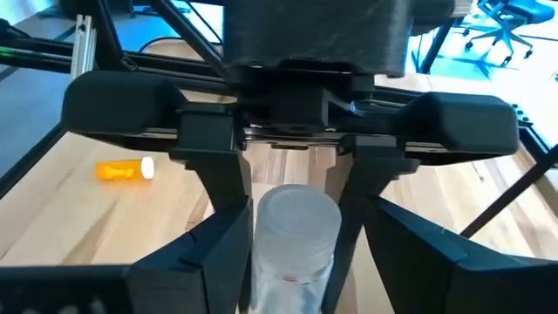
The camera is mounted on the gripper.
- Pulling a string tight with the yellowish bottle seen at (x=134, y=169) as the anchor and the white cap seen at (x=299, y=214) as the far end, which way does it stretch in the image, right or left? Answer in JSON.
- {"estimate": "right"}
- Scanning the photo from the right edge inward, does the yellowish bottle seen at (x=134, y=169) show up later than the white cap seen at (x=299, y=214)? Answer in JSON.
- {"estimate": "yes"}
